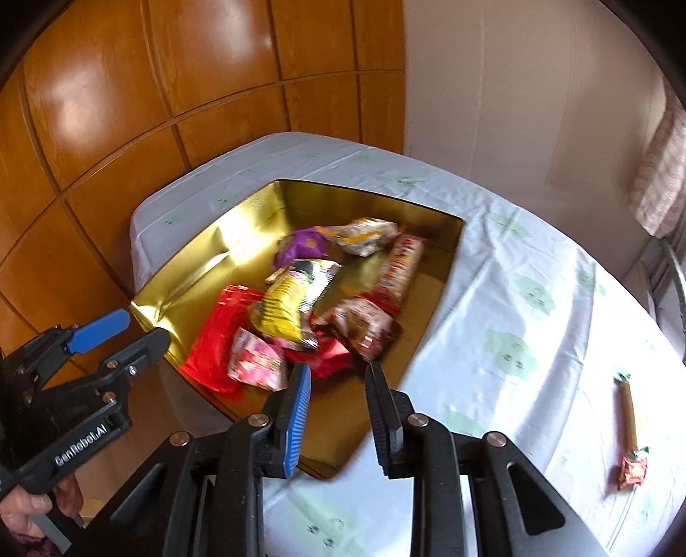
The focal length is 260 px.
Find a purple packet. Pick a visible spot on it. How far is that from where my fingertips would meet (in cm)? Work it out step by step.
Where the fingertips would meet: pixel (339, 371), depth: about 12.9 cm
Purple packet: pixel (303, 244), depth: about 27.0 cm
Ahead = object depth - fingertip depth = 27.0 - 12.9 = 14.1 cm
Right of the fingertips: about -3.6 cm
Down from the fingertips: about -9.3 cm
Total distance = sqrt(ahead^2 + right^2 + down^2) = sqrt(14.1^2 + (-3.6)^2 + (-9.3)^2) = 17.3 cm
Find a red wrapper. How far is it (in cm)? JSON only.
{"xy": [208, 360], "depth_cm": 21.4}
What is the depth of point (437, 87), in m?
0.916
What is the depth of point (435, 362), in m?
0.212
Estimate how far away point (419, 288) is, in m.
0.264
